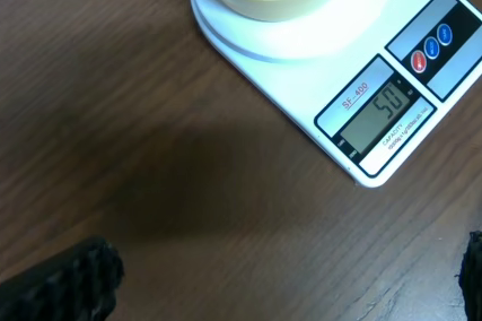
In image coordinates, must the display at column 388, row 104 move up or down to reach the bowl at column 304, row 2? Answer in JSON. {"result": "up"}
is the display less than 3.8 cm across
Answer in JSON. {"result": true}
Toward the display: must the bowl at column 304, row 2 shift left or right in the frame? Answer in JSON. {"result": "right"}
